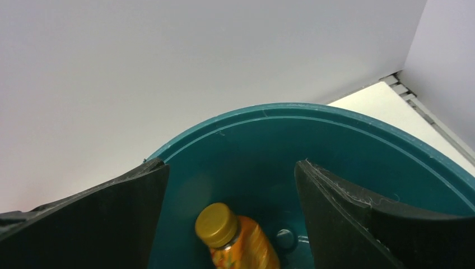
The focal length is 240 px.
> So if I just push forward from here, do I pass within 1 in of the teal bin seen at [231, 158]?
No
> distance gripper fingertips→the orange bottle seen at [231, 233]?
~4.1 in
> How far forward is the teal bin seen at [231, 158], measured from the fingertips along where the gripper points?
~1.5 in
